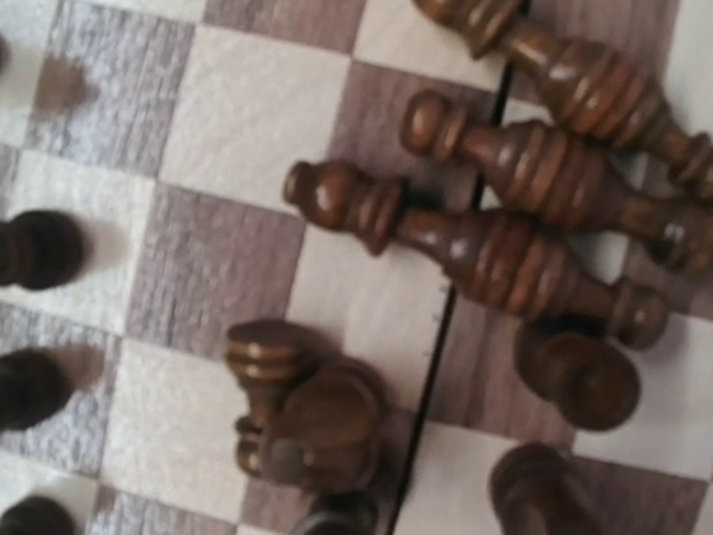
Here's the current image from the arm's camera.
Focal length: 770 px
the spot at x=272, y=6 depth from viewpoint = 5.5 in.
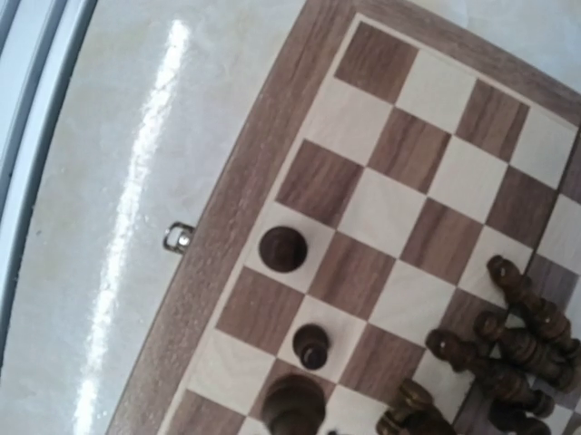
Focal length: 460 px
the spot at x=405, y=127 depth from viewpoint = 7.9 in.
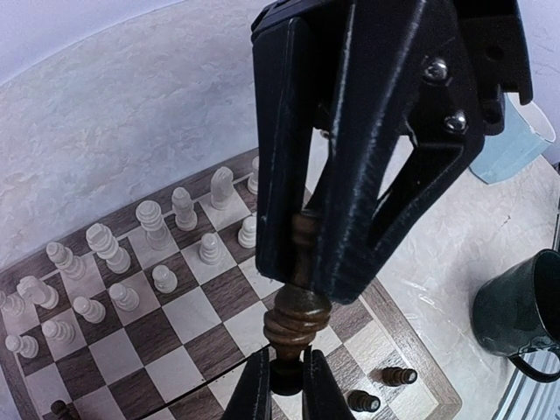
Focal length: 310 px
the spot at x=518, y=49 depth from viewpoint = 2.5 in.
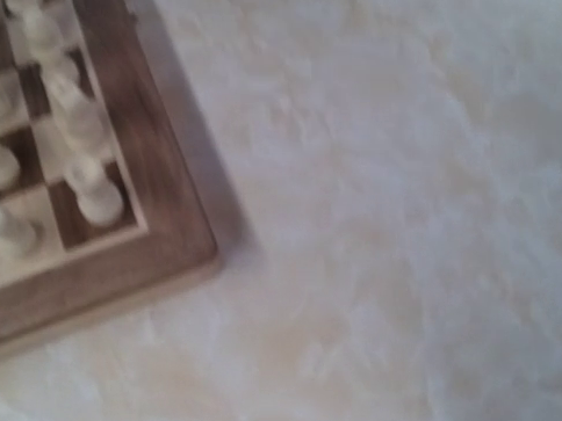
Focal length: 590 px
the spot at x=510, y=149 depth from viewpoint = 10.7 in.
